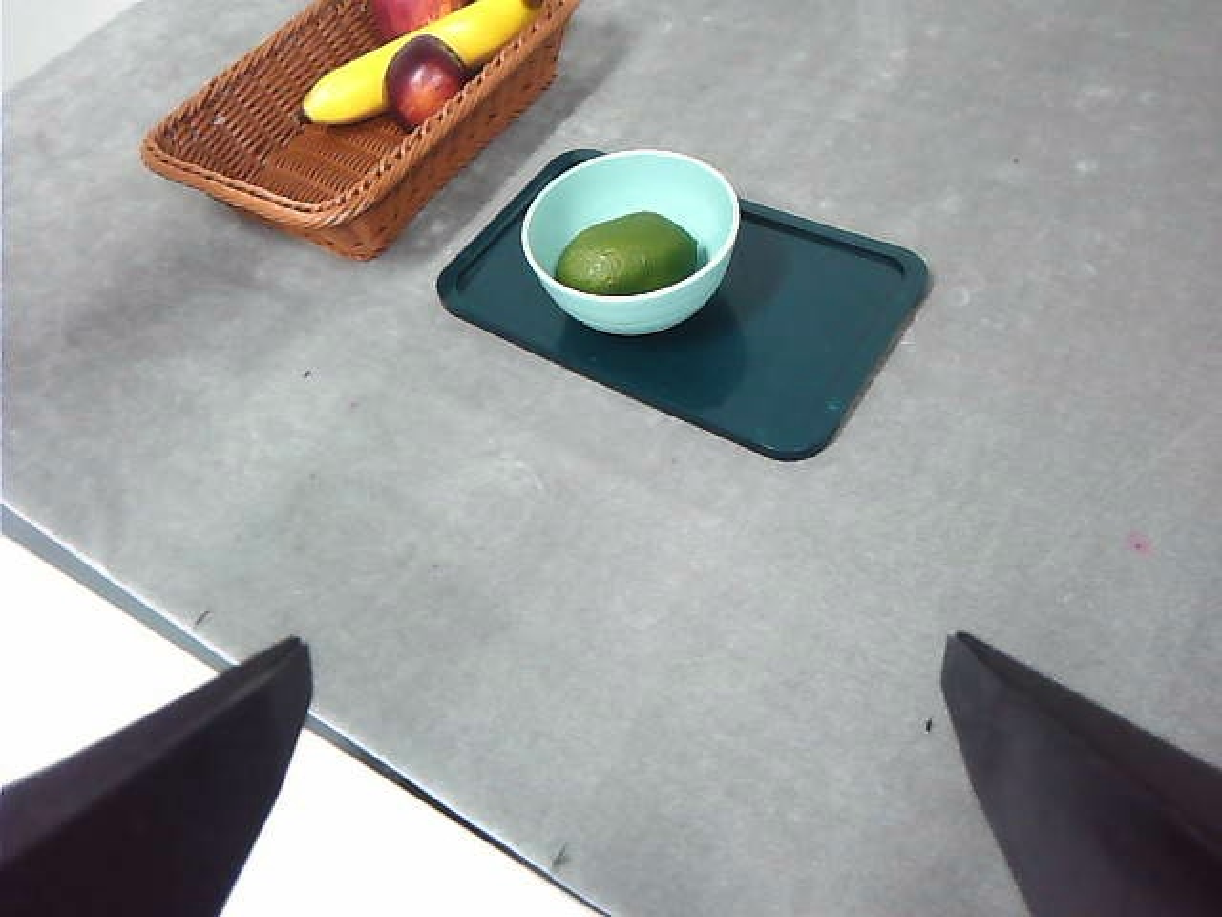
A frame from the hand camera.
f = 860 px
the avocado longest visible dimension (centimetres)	7.9
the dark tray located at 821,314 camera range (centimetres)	49.3
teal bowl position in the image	575,193
